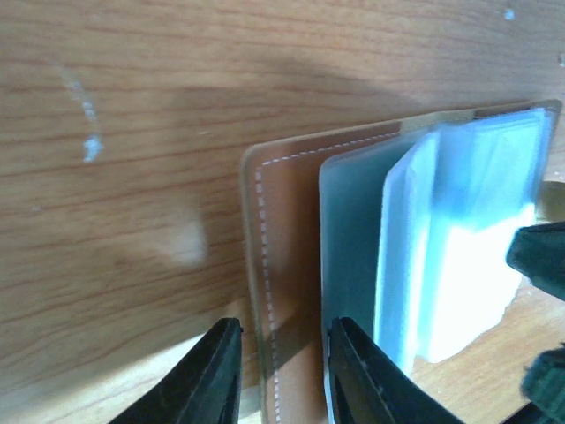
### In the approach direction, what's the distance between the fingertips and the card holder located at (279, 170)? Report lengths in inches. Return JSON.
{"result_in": 0.7}

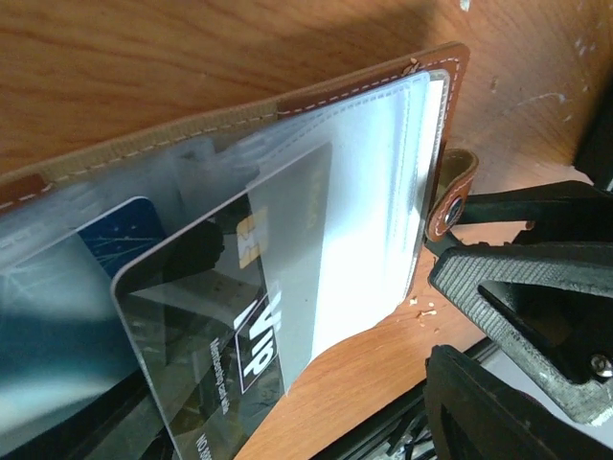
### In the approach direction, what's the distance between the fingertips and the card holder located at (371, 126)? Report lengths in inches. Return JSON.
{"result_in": 0.8}

